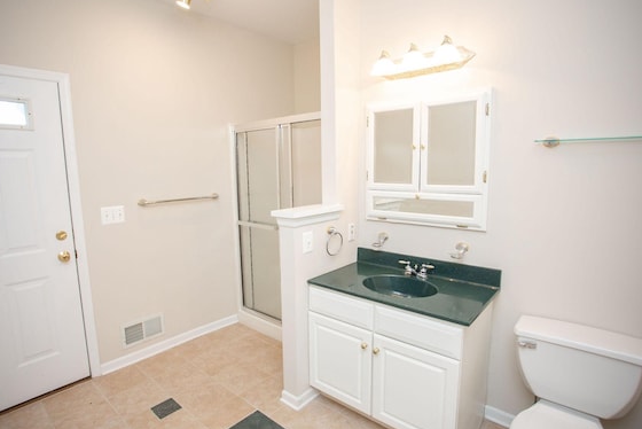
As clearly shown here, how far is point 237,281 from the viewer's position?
10.7 ft

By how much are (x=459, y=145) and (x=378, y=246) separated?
2.72 ft

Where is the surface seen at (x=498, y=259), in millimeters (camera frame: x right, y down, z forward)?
(984, 253, 1912)

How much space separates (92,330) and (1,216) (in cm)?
95

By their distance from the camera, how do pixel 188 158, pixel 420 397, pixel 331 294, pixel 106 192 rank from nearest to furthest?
pixel 420 397 < pixel 331 294 < pixel 106 192 < pixel 188 158

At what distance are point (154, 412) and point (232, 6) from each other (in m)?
2.96

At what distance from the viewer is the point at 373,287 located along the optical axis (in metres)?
2.11

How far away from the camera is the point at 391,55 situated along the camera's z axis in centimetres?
220

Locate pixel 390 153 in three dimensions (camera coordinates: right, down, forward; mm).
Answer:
(448, -398, 2218)

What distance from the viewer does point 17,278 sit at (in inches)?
80.5

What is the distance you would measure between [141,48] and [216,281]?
1982 millimetres

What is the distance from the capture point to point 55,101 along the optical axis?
6.92ft

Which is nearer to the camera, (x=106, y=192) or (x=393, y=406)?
(x=393, y=406)

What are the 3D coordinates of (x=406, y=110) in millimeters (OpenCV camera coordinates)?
(523, -637, 2103)

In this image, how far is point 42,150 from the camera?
6.81ft

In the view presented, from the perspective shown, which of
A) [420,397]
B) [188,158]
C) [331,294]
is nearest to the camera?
[420,397]

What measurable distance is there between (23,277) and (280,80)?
273cm

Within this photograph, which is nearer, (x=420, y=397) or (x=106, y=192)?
(x=420, y=397)

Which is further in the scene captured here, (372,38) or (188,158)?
(188,158)

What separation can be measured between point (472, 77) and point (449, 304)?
1232 millimetres

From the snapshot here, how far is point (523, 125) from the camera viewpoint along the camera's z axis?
1774mm

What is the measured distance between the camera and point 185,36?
2.73 metres

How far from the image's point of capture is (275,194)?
297 centimetres
